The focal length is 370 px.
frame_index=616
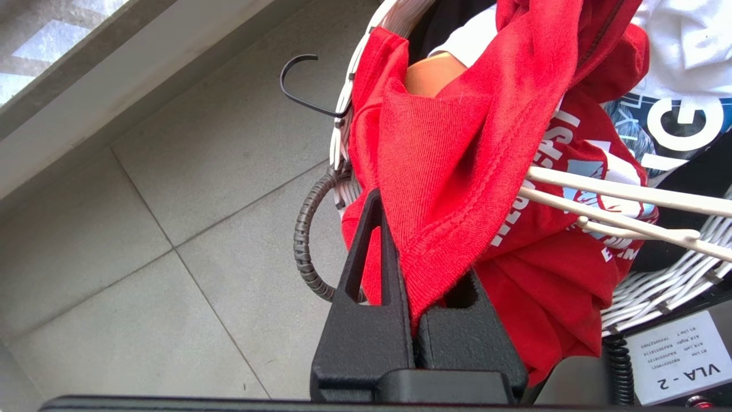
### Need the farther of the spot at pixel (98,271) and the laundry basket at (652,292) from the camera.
the spot at pixel (98,271)

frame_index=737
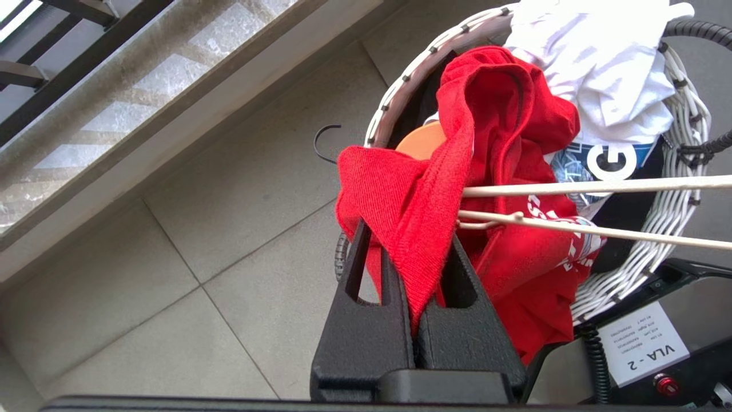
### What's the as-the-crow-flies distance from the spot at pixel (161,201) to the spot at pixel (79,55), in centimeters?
42.7 cm

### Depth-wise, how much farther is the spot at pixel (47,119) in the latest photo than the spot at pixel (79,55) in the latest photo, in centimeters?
8.1 cm

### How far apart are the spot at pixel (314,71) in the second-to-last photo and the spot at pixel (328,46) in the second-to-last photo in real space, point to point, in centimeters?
4.9 cm

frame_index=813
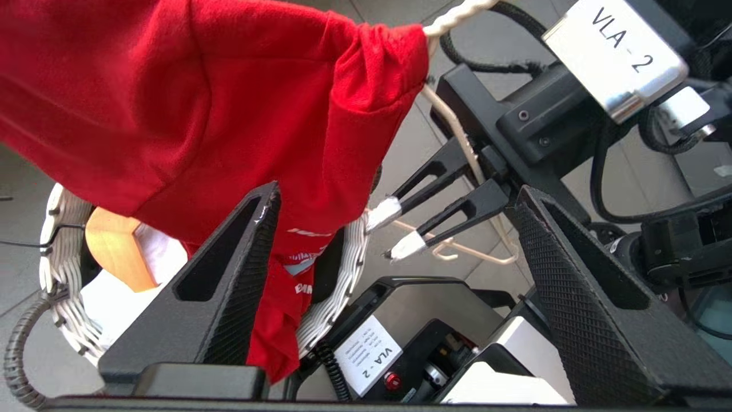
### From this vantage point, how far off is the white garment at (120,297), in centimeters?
41.6 cm

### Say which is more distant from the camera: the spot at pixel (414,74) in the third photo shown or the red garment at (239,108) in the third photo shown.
the red garment at (239,108) in the third photo shown

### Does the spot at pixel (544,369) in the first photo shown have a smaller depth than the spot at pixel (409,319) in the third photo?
yes

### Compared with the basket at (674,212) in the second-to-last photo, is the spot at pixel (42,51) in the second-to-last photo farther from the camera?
yes

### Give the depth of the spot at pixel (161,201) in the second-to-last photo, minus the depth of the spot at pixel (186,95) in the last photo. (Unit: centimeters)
65.9 cm

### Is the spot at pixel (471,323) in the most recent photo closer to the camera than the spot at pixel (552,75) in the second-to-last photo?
no

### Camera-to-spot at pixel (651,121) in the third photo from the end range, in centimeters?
29.7 cm

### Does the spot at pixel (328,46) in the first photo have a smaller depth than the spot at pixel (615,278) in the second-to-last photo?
no

